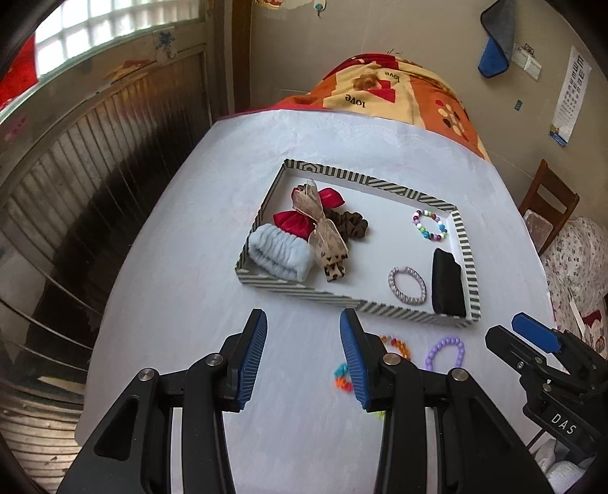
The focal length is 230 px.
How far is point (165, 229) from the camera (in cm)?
31.5
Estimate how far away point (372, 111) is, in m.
0.47
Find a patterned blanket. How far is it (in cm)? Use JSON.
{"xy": [376, 84], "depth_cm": 51.4}
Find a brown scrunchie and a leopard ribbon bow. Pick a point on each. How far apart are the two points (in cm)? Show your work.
Brown scrunchie: at (351, 225), depth ≈ 32.7 cm
Leopard ribbon bow: at (330, 251), depth ≈ 28.0 cm
Gap across the image ≈ 5.2 cm
Depth gap = 32.7 - 28.0 = 4.7 cm
Straight-line distance = √(gap across the image² + depth gap²) = √(5.2² + 4.7²) = 7.0 cm
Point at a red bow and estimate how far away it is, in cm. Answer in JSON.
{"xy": [292, 222], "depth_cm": 32.3}
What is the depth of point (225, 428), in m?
0.19
